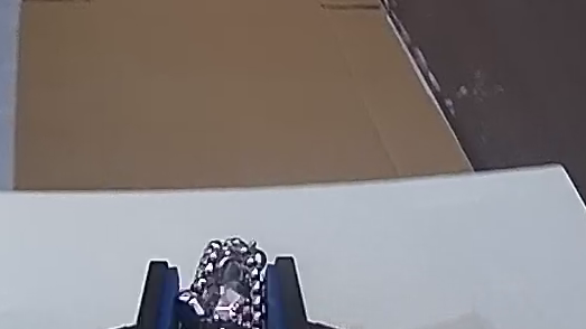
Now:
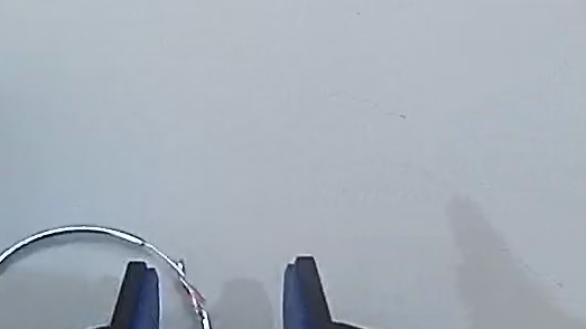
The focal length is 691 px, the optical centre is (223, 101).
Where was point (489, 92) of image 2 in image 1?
out of view
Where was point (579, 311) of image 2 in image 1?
out of view
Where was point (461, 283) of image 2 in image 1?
out of view
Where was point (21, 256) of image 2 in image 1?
out of view
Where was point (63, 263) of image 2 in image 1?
out of view
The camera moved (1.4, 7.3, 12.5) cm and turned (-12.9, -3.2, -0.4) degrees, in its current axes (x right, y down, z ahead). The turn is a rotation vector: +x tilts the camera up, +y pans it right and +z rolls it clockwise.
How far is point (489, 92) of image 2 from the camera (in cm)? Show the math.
In image 1: out of view, so can't triangulate
Depth by eye ≈ 18.2 cm
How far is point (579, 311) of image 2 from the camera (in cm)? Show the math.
In image 1: out of view, so can't triangulate
Depth by eye ≈ 15.0 cm
